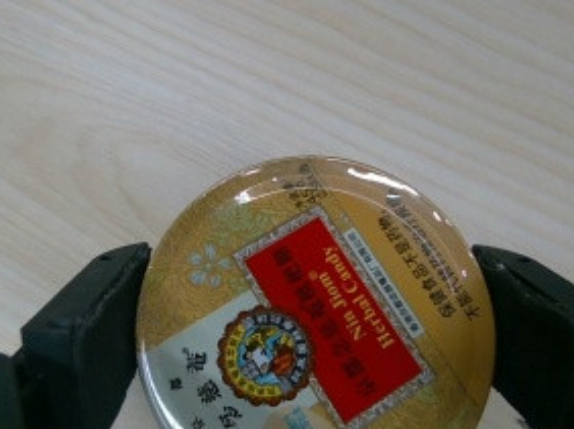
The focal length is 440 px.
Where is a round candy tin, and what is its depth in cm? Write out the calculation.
Pixel: (316, 340)
Edge pixels: (139, 322), (491, 322)
Apparent size = 491 − 139 = 352 px
Actual size ≈ 6.1 cm
Depth = focal length × actual size ÷ apparent size = 440 × 6.1 ÷ 352 = 7.6 cm
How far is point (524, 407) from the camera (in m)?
0.07
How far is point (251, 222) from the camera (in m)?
0.08
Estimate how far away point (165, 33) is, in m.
0.17
